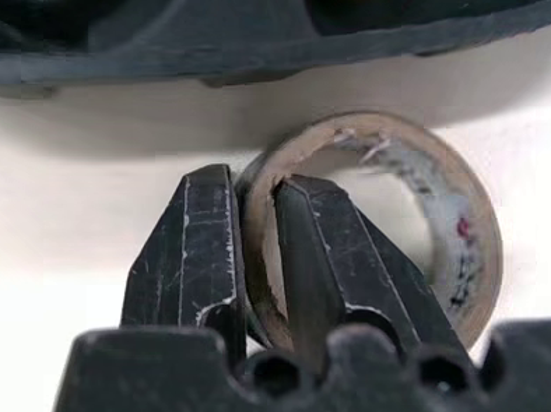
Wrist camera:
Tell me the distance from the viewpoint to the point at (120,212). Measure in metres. 0.102 m, roughly.
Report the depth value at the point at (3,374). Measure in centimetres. About 9.9 cm.
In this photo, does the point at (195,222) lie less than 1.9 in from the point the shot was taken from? no
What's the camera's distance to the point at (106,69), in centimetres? Estimated at 7.9 cm.
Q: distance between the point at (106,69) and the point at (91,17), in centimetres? About 1.9 cm apart.
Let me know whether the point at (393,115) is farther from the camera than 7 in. no
